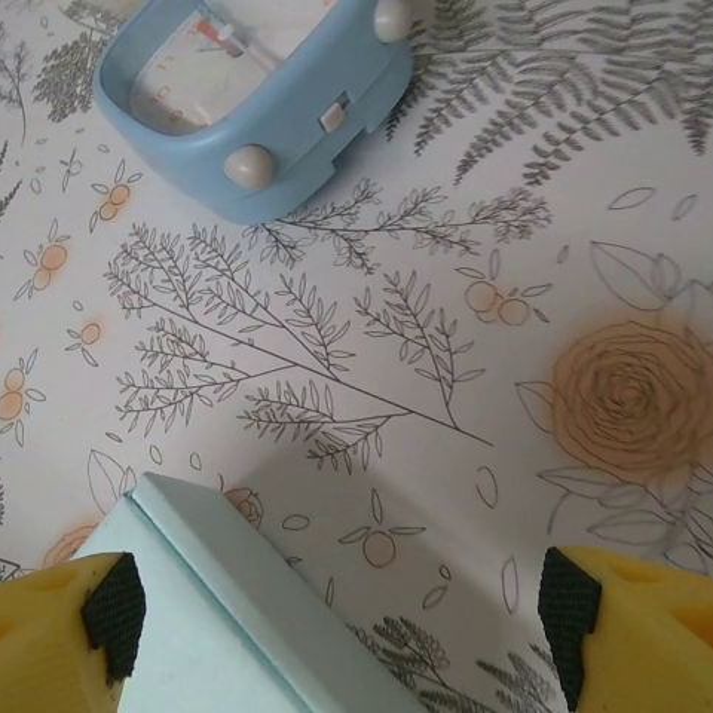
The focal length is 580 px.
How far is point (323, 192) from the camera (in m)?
0.200
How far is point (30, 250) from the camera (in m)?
0.240
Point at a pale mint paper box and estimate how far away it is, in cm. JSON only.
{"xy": [239, 639], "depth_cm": 12.1}
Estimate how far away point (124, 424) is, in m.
0.199
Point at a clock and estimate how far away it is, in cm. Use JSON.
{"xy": [309, 89], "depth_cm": 15.8}
